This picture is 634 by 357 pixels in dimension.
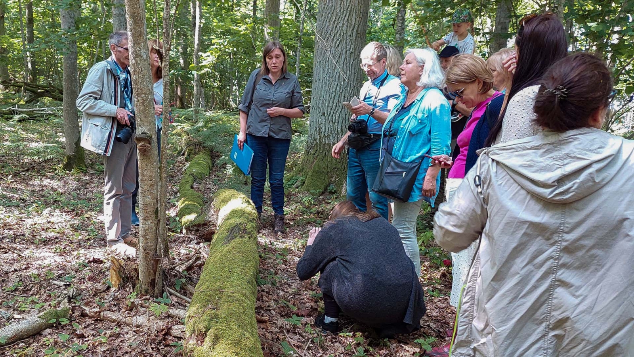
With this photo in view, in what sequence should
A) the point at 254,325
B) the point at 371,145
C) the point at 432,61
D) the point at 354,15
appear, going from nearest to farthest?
the point at 254,325, the point at 432,61, the point at 371,145, the point at 354,15

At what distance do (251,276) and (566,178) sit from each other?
97.6 inches

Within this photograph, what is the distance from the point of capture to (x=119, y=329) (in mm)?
2900

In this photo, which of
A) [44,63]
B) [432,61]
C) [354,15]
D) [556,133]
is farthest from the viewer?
[44,63]

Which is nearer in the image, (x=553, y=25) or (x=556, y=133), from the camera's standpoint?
(x=556, y=133)

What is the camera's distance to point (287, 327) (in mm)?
3320

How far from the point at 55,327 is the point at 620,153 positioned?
3303 mm

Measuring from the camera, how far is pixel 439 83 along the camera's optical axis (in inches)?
140

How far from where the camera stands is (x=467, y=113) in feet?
14.1

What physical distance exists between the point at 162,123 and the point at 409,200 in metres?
2.05

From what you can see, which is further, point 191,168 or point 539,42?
point 191,168

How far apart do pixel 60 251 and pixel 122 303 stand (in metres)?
1.51

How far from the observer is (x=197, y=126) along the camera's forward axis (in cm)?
1029

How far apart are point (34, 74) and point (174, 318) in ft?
55.1

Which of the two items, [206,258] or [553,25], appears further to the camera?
[206,258]

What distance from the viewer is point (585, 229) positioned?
4.89 feet

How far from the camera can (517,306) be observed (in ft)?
5.20

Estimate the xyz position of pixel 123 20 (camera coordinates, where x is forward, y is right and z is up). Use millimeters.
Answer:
(6859, -3074, 2507)

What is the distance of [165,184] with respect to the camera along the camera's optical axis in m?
3.28

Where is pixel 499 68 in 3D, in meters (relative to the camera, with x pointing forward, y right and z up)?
(3.20, 1.36, 0.82)

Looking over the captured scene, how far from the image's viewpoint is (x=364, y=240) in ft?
10.2

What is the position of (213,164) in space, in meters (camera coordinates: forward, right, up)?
(9.20, -2.21, 0.31)

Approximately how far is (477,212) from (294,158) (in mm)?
6843
